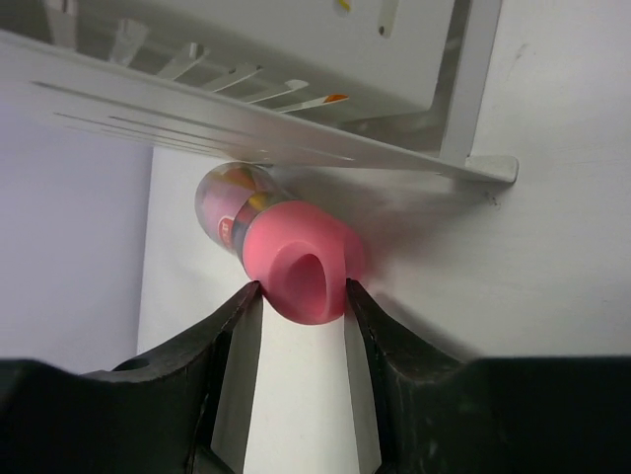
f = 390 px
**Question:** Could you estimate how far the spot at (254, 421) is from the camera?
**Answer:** around 24.2 centimetres

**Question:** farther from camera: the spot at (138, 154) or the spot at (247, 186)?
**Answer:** the spot at (138, 154)

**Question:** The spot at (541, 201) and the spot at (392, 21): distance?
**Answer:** around 6.2 centimetres

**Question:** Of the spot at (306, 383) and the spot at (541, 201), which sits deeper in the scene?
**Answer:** the spot at (306, 383)

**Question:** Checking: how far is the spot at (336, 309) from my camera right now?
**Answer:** around 14.5 centimetres

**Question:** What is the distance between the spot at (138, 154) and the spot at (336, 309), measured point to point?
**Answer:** around 67.0 centimetres

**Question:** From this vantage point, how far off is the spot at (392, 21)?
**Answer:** around 10.3 centimetres

